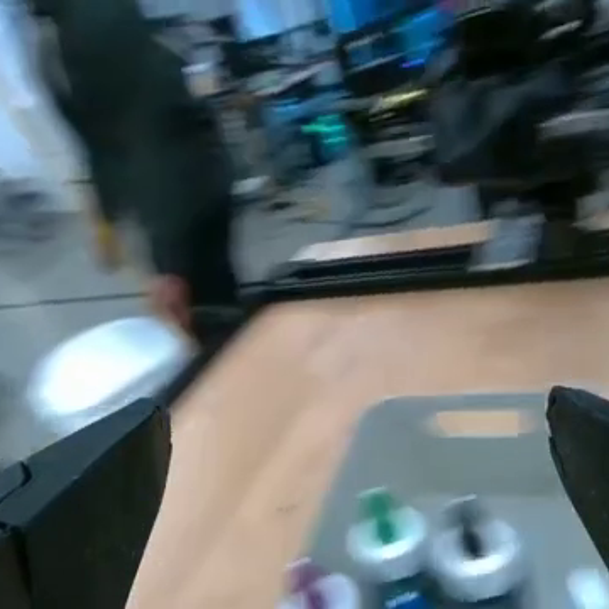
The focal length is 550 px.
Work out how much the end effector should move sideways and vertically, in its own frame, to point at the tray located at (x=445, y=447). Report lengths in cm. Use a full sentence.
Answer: The in-plane displacement from the gripper axis to the tray located at (x=445, y=447) amounts to 7.9 centimetres right and 14.6 centimetres down.
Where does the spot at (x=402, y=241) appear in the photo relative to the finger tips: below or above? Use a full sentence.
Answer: The spot at (x=402, y=241) appears above the finger tips in the photo.
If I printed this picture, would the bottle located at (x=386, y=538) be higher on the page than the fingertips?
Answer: No.
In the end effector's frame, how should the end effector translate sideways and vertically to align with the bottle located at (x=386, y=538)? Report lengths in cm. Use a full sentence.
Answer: The alignment correction needed for the bottle located at (x=386, y=538) in the end effector's frame is 2.5 centimetres right and 11.8 centimetres down.
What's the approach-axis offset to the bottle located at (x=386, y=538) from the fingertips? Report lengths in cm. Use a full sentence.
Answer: The bottle located at (x=386, y=538) lies ahead of the gripper tips, along the gripper axis, by 9.2 centimetres.
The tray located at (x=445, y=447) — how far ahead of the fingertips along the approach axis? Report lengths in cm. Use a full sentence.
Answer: The forward distance from the fingertips along the approach axis to the tray located at (x=445, y=447) is 20.3 centimetres.
